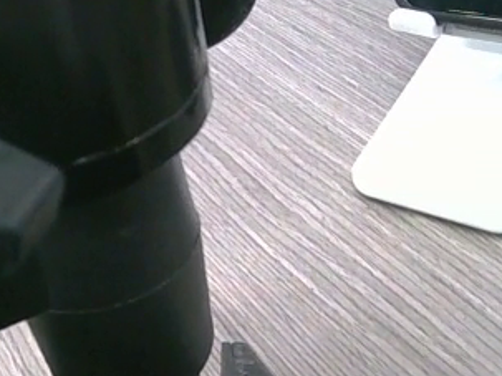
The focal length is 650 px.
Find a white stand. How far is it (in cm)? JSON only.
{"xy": [466, 151], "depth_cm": 24.6}
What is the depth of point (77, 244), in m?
0.066
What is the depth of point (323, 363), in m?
0.208
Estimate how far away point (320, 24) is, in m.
0.330
